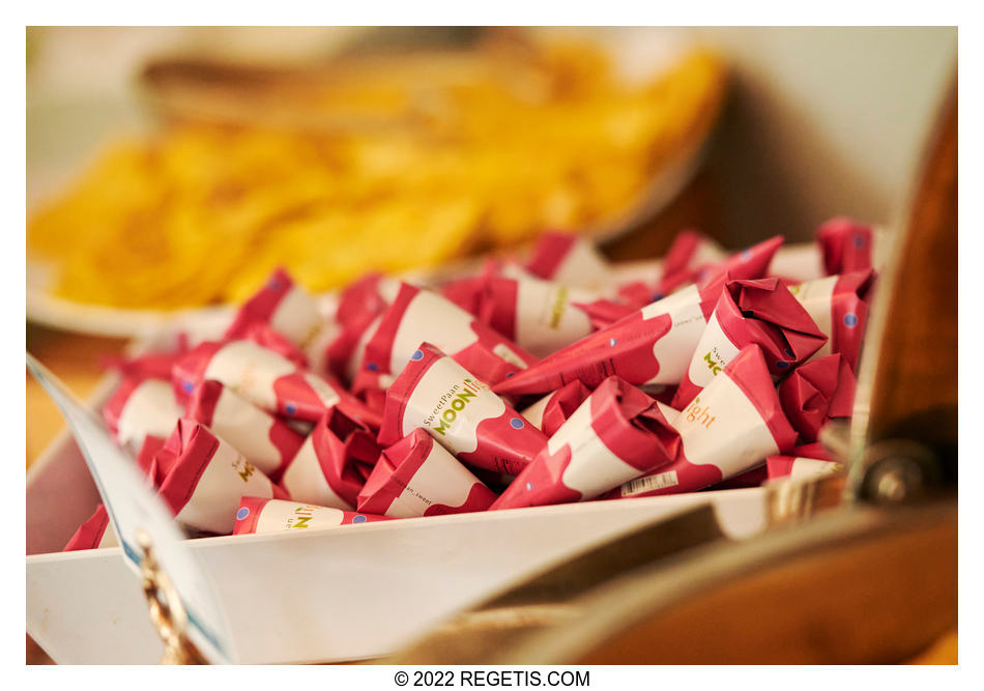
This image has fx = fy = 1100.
Prompt: I need to know which is nearer the camera, the gold metal object at (166, 609) or the pink and white wrapper at (626, 347).
Response: The gold metal object is nearer.

